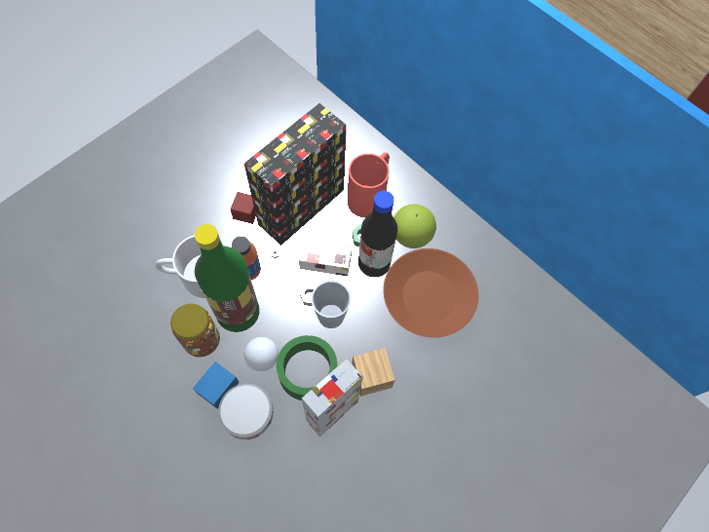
Of the bottle at 378,237 and point 260,136, the more remote from the camera is point 260,136.
Measured from the camera, the box at 325,257 is 1093 mm away.
Judging by eye, the cube at 242,209 is 1125 mm from the camera.
The camera's distance to the cup at 330,303 comes out to 1089 mm.
The distance between the lens and point 40,475 is 967 mm.
